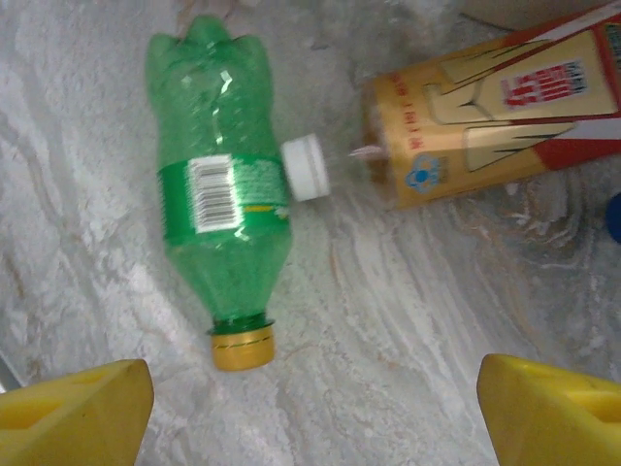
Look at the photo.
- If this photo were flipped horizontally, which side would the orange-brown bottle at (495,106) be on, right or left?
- left
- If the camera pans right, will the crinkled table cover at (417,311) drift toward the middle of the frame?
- yes
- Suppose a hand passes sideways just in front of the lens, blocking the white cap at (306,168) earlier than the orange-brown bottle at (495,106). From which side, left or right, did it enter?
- left
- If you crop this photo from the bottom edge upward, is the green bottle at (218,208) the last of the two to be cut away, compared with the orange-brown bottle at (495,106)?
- no
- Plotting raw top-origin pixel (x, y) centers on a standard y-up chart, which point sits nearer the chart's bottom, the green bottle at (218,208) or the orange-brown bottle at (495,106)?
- the orange-brown bottle
